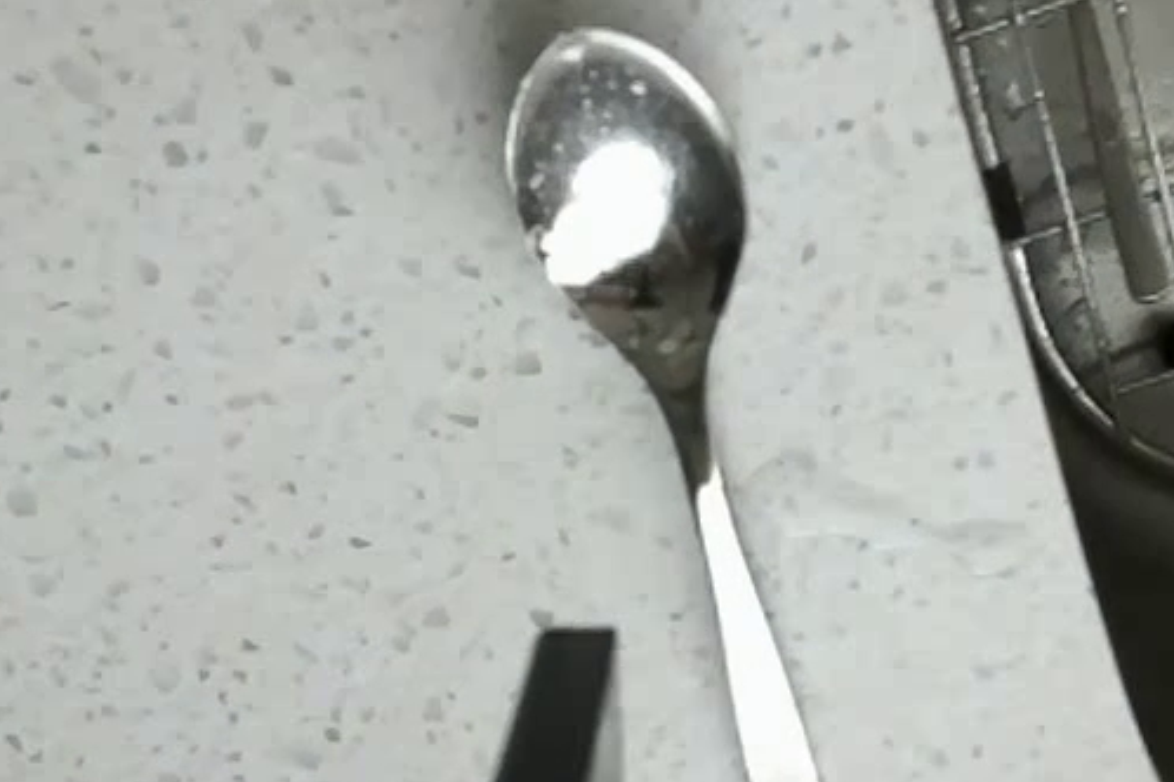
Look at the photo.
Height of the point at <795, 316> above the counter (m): 0.00
